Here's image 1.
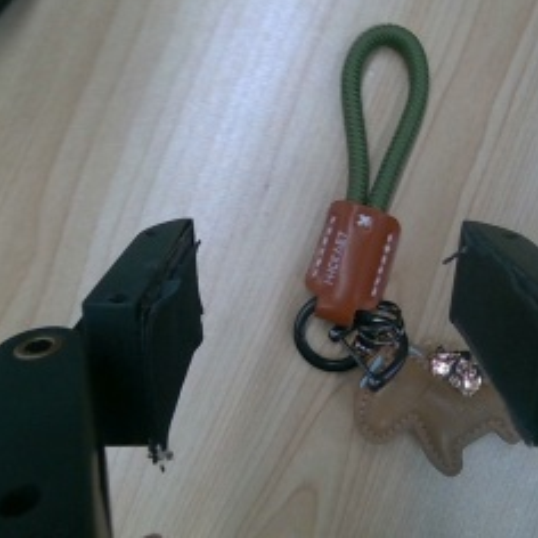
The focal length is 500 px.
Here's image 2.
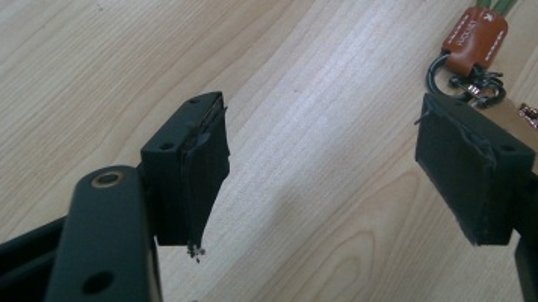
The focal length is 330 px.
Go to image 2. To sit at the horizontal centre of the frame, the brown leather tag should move left.
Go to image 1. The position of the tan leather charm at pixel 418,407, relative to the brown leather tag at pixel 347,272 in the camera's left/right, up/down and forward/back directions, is 2.3 cm to the right, 4.4 cm down and 0.2 cm back.
